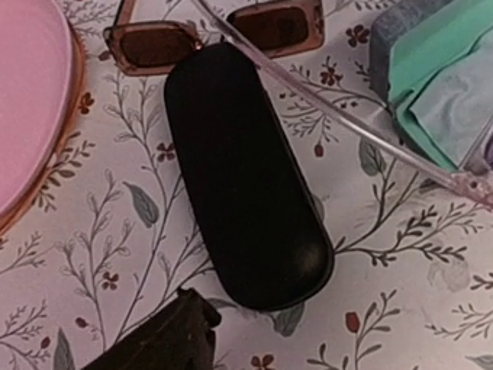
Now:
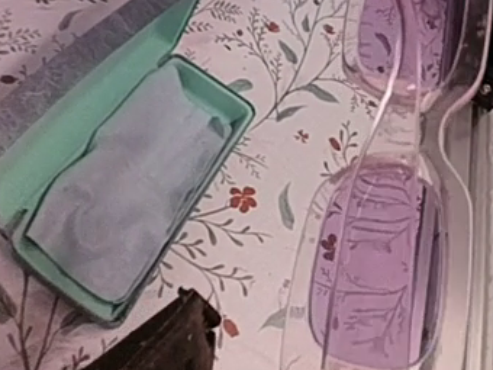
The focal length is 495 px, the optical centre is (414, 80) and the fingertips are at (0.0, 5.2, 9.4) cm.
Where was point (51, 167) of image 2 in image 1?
[440, 59]
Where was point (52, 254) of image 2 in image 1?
[427, 129]
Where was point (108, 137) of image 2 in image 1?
[490, 42]
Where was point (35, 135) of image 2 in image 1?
[431, 30]
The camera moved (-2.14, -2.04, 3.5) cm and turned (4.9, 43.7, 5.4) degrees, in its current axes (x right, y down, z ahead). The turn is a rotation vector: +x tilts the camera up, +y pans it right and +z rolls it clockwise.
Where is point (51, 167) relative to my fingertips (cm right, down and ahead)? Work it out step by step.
In image 1: (440, 59)
Lens distortion: too large to triangulate
Depth: about 18.2 cm
Right of the camera: about -16.6 cm
Down from the camera: about 4.0 cm
From the fingertips = (right, down, depth) - fingertips = (-16.6, 4.0, 18.2) - (0.0, 5.2, 9.4) = (-16.6, -1.2, 8.8) cm
If I closed now, would that point be between the fingertips? no
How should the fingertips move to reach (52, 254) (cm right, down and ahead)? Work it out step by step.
In image 1: (427, 129)
Lens distortion: too large to triangulate
Depth: about 17.7 cm
Right of the camera: about -16.7 cm
Down from the camera: about 8.1 cm
From the fingertips = (right, down, depth) - fingertips = (-16.7, 8.1, 17.7) - (0.0, 5.2, 9.4) = (-16.7, 2.9, 8.3) cm
If I closed now, would that point be between the fingertips? no
